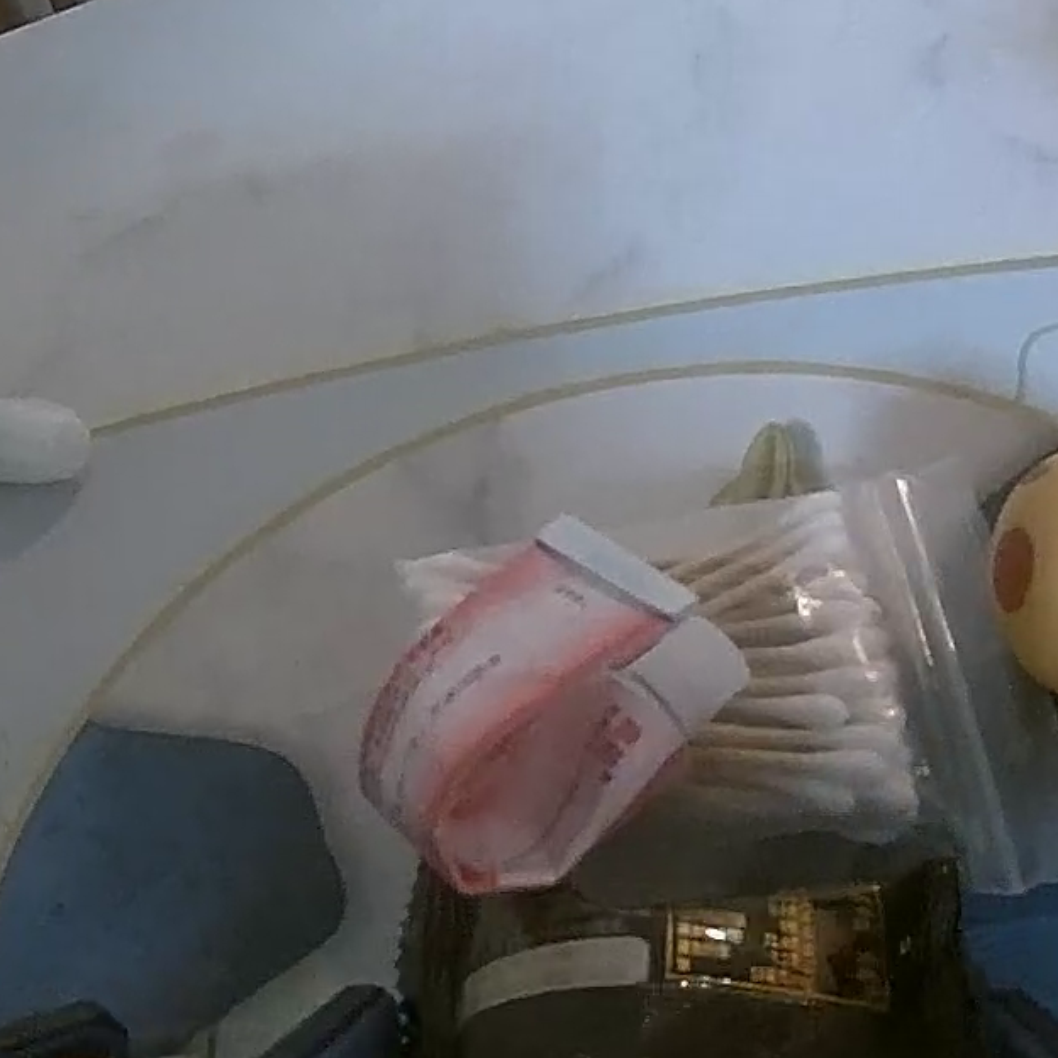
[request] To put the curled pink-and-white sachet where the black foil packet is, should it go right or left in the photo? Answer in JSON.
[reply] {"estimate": "right"}
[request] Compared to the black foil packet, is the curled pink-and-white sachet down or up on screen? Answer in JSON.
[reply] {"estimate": "up"}
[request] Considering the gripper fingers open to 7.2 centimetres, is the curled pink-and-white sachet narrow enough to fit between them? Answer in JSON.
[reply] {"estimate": true}
